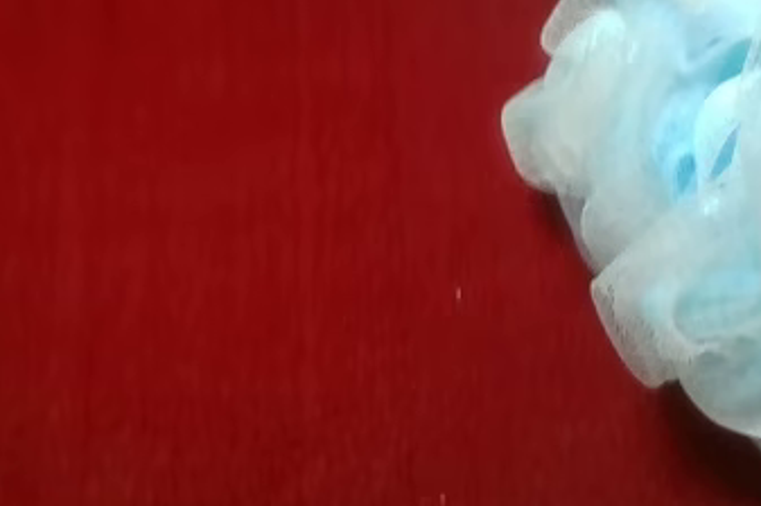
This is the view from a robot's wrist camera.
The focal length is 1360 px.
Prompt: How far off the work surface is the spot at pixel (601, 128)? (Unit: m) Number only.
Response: 0.074

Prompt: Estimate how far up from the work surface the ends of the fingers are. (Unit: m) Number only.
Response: 0.234

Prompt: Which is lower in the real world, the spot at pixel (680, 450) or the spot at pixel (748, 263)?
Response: spot at pixel (680, 450)

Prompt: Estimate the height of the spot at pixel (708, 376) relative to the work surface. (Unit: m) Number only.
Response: 0.068

